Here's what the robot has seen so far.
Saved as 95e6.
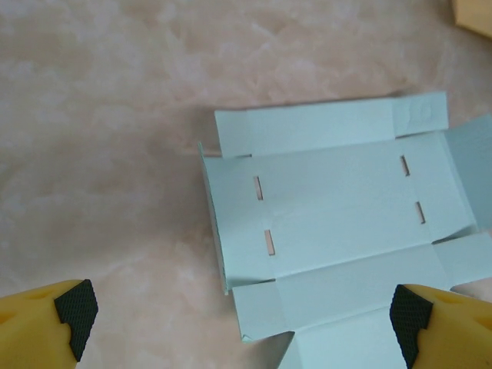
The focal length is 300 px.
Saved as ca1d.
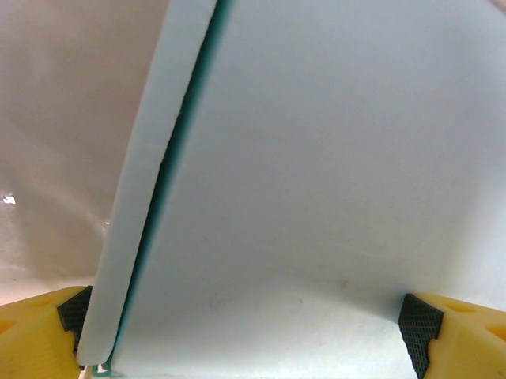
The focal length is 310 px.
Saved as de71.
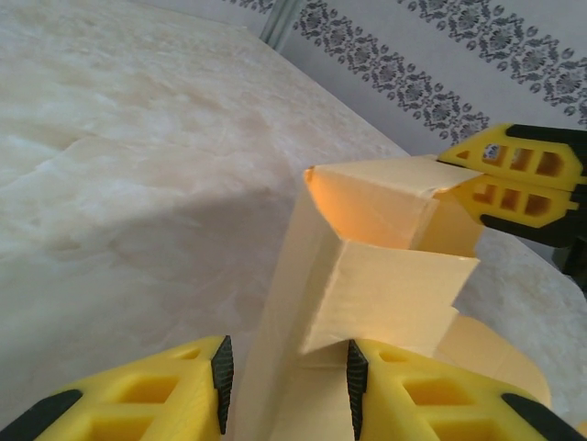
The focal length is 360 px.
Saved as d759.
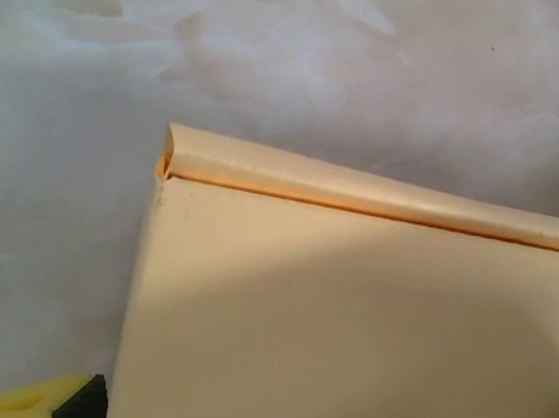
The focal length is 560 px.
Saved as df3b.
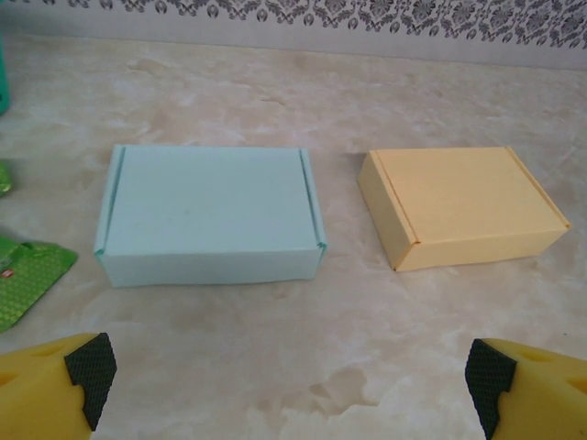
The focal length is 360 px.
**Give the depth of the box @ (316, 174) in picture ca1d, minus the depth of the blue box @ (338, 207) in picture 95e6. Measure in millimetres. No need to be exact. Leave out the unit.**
-179

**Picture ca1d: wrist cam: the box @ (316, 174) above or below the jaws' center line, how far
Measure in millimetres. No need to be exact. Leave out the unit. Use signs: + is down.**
-41

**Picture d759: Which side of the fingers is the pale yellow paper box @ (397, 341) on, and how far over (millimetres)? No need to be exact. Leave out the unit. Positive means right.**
+8

